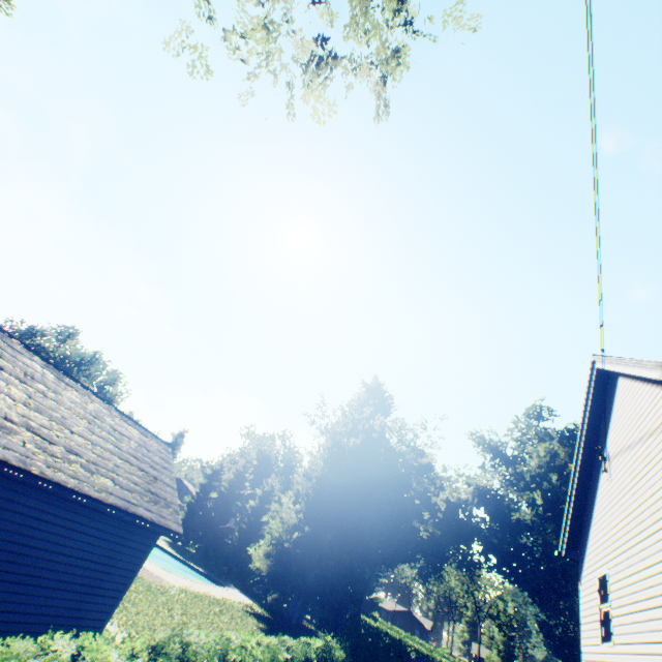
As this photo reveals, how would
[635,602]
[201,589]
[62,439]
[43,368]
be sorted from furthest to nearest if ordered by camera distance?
[201,589] > [43,368] > [62,439] > [635,602]

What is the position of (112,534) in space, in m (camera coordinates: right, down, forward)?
(-5.97, 5.55, 9.03)

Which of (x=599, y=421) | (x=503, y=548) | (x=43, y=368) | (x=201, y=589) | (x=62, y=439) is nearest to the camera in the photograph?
(x=62, y=439)

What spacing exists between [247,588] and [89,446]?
38690 mm

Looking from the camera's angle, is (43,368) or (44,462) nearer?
(44,462)

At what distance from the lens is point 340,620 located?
28594 millimetres

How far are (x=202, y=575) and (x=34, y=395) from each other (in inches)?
1355

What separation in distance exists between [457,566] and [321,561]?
2984cm

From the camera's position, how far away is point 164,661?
731cm

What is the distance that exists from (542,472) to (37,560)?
157 ft

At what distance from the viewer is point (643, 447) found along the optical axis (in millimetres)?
7238

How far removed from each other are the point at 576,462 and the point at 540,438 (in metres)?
41.6

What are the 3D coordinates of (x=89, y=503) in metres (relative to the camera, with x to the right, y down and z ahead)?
(-5.84, 4.17, 8.01)

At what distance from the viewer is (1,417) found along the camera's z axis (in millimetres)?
7125

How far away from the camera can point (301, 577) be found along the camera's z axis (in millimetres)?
26938

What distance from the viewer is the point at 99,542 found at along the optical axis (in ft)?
28.7

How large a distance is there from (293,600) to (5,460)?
3056 centimetres

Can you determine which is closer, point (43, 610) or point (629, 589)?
point (629, 589)

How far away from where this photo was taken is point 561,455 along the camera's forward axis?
37.7m

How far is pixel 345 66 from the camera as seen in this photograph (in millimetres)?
13016

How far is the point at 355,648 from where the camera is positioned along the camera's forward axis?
1878 centimetres

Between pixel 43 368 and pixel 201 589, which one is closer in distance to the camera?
pixel 43 368

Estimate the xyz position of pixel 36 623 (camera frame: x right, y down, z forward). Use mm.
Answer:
(-6821, 6773, 7672)
